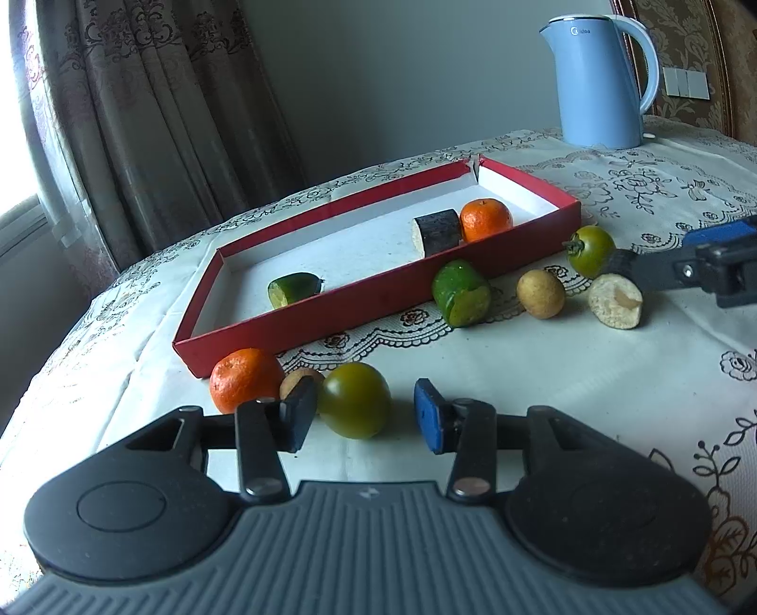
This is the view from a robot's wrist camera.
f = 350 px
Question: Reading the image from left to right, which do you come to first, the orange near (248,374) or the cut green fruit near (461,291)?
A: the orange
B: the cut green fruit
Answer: A

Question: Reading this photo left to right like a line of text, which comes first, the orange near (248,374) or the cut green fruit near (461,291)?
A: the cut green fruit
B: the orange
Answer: B

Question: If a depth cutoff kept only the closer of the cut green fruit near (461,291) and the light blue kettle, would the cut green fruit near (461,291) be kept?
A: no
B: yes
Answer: B

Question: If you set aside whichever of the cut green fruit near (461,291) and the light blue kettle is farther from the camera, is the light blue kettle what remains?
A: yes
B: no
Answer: B

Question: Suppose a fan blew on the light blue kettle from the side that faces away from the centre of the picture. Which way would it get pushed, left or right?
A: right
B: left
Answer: B

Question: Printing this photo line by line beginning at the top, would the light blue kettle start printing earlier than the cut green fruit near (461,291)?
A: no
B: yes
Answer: B

